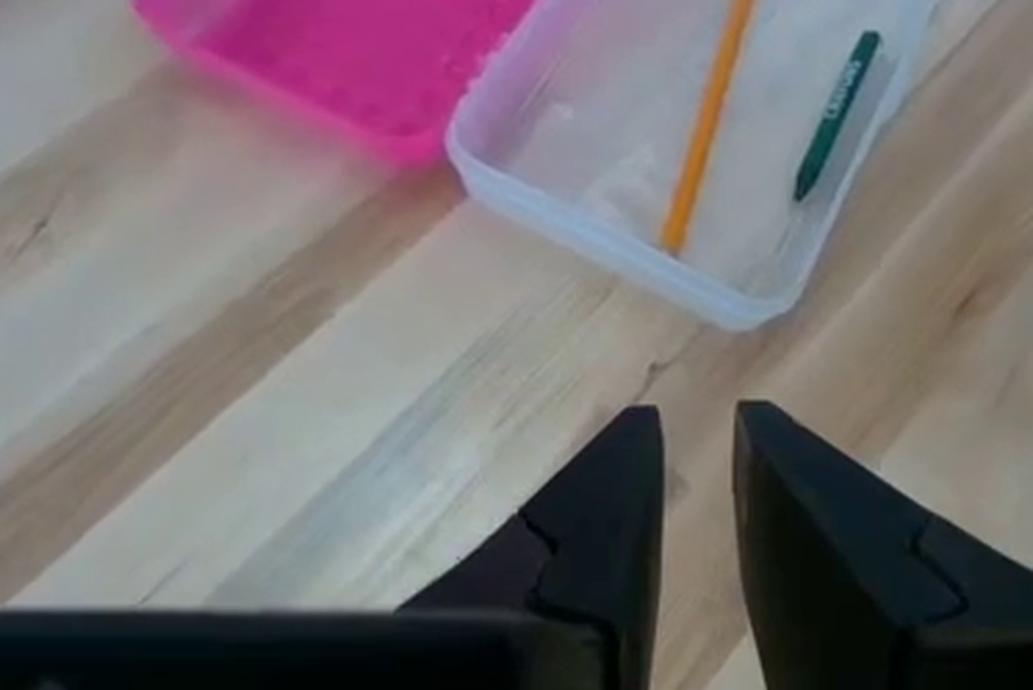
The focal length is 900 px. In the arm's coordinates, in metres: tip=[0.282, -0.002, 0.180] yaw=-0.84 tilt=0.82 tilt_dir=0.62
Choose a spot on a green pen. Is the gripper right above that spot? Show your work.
Green pen: pixel (865, 51)
Spot straight below the gripper: (584, 623)
Offset right in the image ≈ 0.110 m
Offset up in the image ≈ 0.221 m
Image right, in the arm's axes = (cos(yaw), sin(yaw)) = (cos(-0.84), sin(-0.84)) = (0.667, -0.745)
Image up, in the arm's axes = (-sin(yaw), cos(yaw)) = (0.745, 0.667)
Move = offset right × image right + offset up × image up = 0.110 × (0.667, -0.745) + 0.221 × (0.745, 0.667) = (0.238, 0.065) m
Goal = tip + move = (0.282, -0.002) + (0.238, 0.065) = (0.520, 0.063) m
Distance to move = √(0.238² + 0.065²) = 0.247 m
Lined up (within 0.02 m)? 0.247 ≥ 0.02, so no
